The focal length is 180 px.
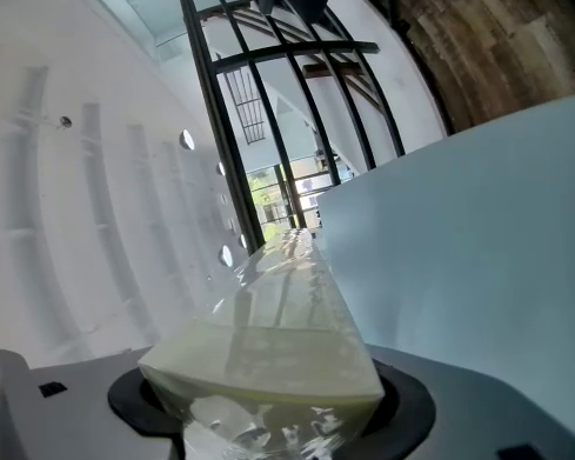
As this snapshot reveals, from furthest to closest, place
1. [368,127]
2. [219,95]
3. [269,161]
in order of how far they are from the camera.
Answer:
[269,161] → [368,127] → [219,95]

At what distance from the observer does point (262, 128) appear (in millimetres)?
6256

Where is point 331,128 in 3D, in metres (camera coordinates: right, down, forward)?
(0.576, -1.304, 2.174)

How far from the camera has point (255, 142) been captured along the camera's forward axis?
6.691m

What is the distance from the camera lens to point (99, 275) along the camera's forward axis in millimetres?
1719

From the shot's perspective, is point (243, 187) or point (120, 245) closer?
point (243, 187)

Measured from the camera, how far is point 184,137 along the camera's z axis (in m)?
3.800

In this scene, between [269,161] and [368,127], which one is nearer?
[368,127]

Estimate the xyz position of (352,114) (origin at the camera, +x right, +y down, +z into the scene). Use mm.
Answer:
(283, -494, 696)

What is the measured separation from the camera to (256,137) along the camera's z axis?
662.0 cm

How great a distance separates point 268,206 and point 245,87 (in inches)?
160.65

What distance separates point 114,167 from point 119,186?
410 millimetres

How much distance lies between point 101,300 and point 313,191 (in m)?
7.175

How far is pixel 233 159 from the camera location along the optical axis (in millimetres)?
623

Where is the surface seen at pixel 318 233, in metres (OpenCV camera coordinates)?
(1.219, 0.132, 7.089)

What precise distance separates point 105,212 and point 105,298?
1472 millimetres

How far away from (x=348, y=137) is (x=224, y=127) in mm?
2011

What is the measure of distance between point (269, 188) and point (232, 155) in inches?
252.84

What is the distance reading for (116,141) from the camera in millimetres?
2571

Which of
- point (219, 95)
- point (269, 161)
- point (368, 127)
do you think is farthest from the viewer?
point (269, 161)

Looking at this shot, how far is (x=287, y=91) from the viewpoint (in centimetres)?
198.7

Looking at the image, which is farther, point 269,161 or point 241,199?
point 269,161

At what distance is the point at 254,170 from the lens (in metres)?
6.704
